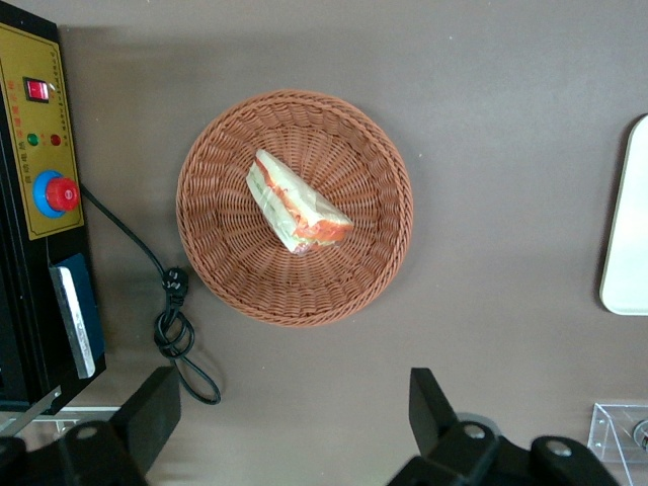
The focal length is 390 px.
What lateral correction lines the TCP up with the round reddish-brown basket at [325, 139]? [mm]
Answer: right: 13 millimetres
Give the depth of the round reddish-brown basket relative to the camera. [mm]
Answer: 495 millimetres
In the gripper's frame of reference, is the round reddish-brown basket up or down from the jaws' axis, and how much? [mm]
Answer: up: 132 millimetres
